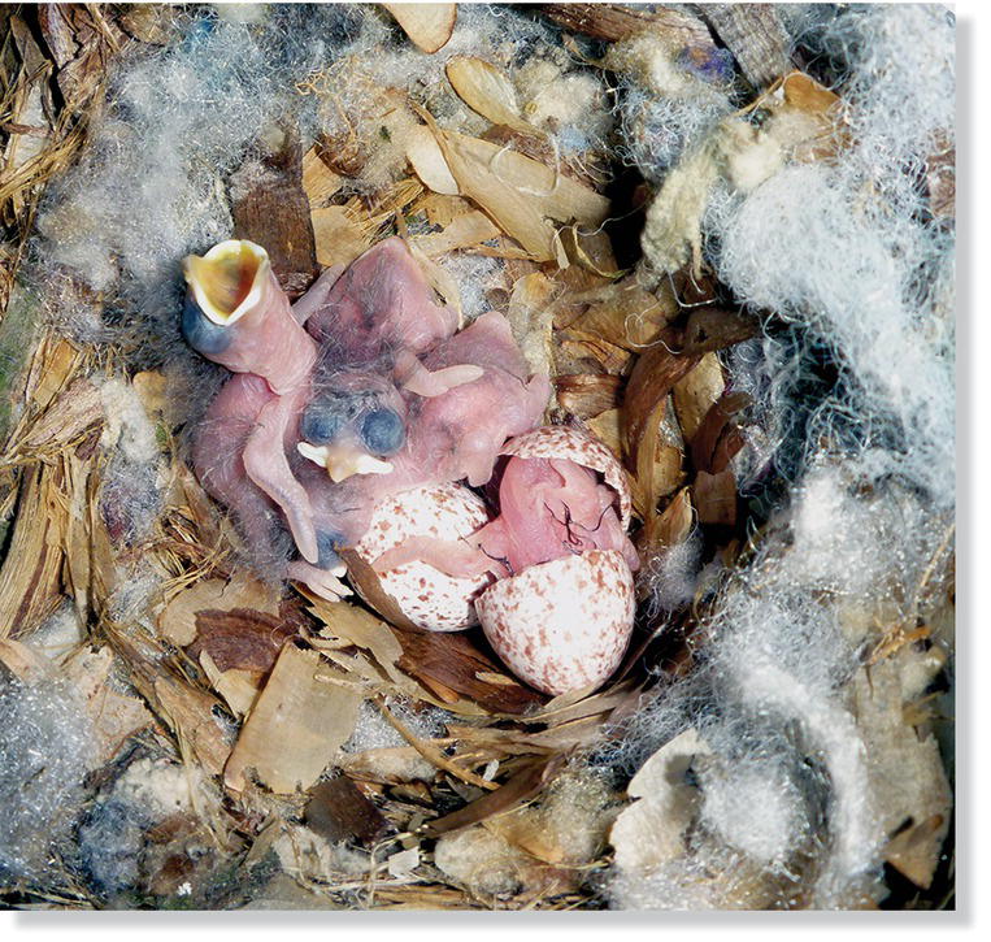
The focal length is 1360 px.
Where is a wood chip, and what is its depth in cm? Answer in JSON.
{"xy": [520, 191], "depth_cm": 11.5}
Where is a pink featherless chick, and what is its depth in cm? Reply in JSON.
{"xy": [263, 351], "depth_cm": 10.7}
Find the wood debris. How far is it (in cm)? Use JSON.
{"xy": [294, 725], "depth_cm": 11.0}
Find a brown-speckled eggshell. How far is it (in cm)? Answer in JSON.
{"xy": [561, 620], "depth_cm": 10.6}
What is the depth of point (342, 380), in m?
0.112
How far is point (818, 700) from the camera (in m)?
0.097
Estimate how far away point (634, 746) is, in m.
0.104
